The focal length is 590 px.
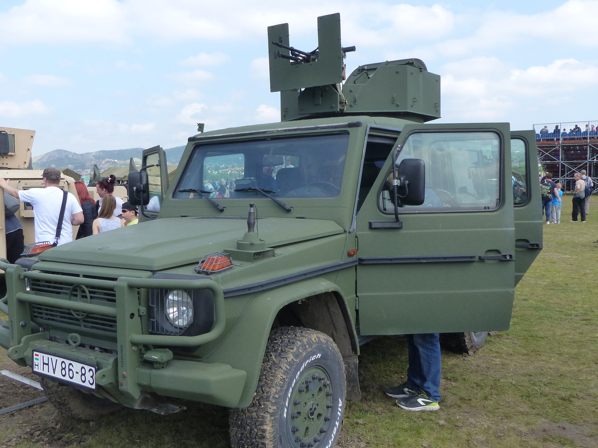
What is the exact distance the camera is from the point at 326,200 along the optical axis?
3939 mm

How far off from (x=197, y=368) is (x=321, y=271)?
1.04 meters

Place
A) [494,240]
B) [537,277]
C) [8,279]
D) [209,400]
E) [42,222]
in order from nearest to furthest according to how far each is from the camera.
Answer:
[209,400]
[8,279]
[494,240]
[42,222]
[537,277]

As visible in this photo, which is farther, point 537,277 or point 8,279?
point 537,277

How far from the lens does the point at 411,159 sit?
3600 millimetres

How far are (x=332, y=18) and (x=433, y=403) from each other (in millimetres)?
3222

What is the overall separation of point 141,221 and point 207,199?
0.82 m

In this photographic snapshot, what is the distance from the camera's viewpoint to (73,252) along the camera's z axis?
328 centimetres

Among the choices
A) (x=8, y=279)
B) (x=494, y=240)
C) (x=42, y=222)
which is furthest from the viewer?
(x=42, y=222)

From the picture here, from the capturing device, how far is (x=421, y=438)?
377 cm

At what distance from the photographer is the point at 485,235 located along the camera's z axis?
400 centimetres

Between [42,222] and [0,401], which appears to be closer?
[0,401]

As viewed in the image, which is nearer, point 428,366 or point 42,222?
point 428,366

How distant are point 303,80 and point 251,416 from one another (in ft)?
10.8

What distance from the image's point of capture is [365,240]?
3940mm

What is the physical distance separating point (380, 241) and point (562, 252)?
31.4 feet

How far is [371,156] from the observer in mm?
4445

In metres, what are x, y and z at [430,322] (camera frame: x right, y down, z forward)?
(0.88, 0.66, 4.01)

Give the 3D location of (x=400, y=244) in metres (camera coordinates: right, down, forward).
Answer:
(0.67, 0.14, 3.95)

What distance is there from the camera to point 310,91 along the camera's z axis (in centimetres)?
562

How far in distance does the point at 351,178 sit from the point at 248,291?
4.37ft

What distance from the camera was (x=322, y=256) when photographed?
360cm

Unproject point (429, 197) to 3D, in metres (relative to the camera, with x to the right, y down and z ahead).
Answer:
(0.88, -0.18, 4.06)
